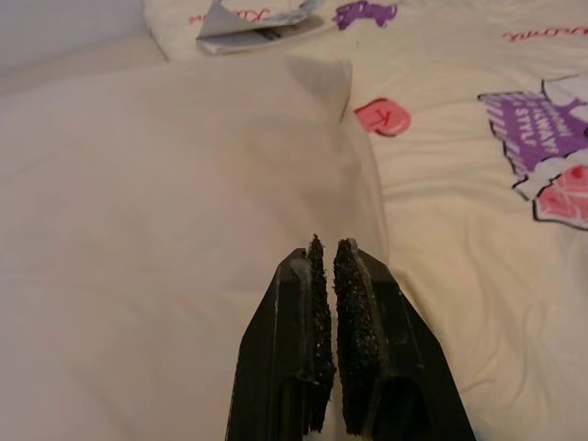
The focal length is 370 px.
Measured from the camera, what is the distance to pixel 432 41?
507 mm

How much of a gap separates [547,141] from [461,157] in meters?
0.081

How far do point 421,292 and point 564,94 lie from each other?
0.919 ft

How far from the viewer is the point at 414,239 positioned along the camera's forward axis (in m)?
0.282

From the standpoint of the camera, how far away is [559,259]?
0.268 m

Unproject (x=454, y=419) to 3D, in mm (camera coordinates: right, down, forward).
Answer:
(26, 34, 61)

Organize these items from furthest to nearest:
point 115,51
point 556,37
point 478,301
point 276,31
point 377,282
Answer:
point 115,51, point 276,31, point 556,37, point 478,301, point 377,282

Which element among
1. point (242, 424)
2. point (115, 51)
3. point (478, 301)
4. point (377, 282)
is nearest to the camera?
point (242, 424)

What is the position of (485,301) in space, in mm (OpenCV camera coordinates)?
(133, 60, 257)

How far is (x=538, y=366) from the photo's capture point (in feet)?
0.789

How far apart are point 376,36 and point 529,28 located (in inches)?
8.00

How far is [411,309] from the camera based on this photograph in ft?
0.257

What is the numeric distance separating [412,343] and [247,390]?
0.032m

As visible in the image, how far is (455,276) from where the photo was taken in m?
0.266

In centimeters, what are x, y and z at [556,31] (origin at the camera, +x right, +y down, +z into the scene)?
(34.0, -23.9, 48.0)

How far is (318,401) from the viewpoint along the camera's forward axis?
0.071m

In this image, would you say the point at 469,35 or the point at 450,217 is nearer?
the point at 450,217

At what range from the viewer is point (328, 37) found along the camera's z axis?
568mm

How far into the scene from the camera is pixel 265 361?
0.225 feet

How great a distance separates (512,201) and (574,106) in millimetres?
154

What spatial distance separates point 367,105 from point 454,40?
0.189 metres

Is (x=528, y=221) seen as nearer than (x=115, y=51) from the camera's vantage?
Yes

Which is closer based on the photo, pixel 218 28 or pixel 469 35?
pixel 469 35
